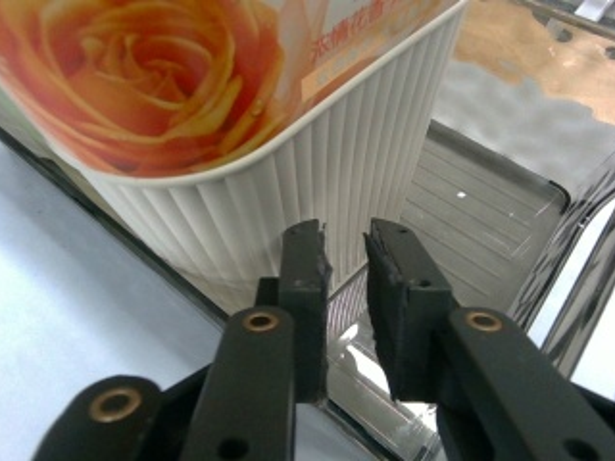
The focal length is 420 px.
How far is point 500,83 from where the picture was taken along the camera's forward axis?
0.179 meters

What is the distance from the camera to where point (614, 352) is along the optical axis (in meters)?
0.164

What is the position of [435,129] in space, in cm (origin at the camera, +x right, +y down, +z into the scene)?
(6.6, -5.2, 21.5)

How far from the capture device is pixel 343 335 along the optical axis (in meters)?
0.170

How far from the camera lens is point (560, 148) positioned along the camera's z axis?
0.183 m

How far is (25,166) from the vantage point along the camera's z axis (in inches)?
8.57

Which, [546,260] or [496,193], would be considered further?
[496,193]

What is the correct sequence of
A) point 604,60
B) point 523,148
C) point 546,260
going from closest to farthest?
point 604,60 → point 546,260 → point 523,148

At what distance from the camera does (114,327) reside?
0.177 metres

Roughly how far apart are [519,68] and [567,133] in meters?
0.036

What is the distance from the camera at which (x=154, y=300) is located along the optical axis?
0.182 meters

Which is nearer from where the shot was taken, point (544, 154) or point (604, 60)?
point (604, 60)

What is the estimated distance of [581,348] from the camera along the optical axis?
0.097m

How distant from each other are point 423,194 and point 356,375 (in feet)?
0.294

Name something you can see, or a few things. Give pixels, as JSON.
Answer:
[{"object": "rose bottle", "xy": [220, 116]}]

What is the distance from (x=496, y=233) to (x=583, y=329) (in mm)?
96

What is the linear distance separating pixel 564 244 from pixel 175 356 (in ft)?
0.525

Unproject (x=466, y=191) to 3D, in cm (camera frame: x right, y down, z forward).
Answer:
(7.6, -1.9, 19.9)
